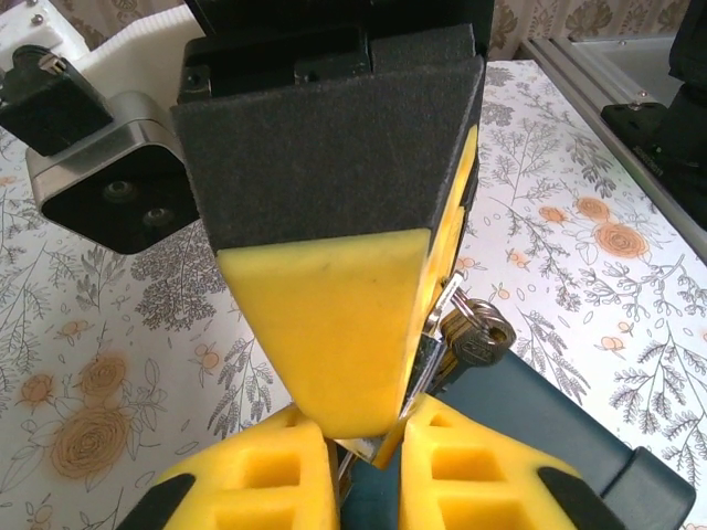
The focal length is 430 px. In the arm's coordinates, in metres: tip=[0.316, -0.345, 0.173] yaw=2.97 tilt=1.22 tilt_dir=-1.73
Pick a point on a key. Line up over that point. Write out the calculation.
Key: at (367, 448)
Going straight down, the gripper lands at: (365, 423)
Error right in the image ≈ 0.001 m
Error up in the image ≈ -0.009 m
Image right, in the arm's axes = (cos(yaw), sin(yaw)) = (cos(2.97), sin(2.97)) = (-0.985, 0.171)
Image up, in the arm's axes = (-sin(yaw), cos(yaw)) = (-0.171, -0.985)
Move = error right · image right + error up · image up = 0.001 · (-0.985, 0.171) + (-0.009) · (-0.171, -0.985) = (0.001, 0.009) m
Goal = tip + move = (0.316, -0.345) + (0.001, 0.009) = (0.317, -0.336) m
Distance to move = √(0.001² + 0.009²) = 0.009 m
Lined up to begin with (within 0.02 m)? 0.009 < 0.02, so yes
